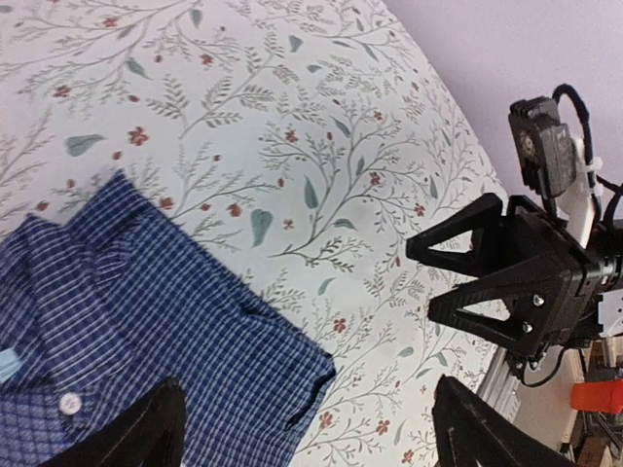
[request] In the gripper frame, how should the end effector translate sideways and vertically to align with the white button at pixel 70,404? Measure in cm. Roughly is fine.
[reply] 14 centimetres left / 6 centimetres down
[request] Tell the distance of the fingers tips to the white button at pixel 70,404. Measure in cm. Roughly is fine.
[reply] 15 centimetres
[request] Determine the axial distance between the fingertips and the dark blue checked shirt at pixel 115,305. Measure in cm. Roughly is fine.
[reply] 7 centimetres
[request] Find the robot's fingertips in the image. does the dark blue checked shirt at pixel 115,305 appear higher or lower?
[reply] Higher
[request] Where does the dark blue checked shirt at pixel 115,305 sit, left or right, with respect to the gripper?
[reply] Left
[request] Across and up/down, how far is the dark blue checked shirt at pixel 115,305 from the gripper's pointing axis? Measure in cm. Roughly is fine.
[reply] 12 centimetres left / 3 centimetres down
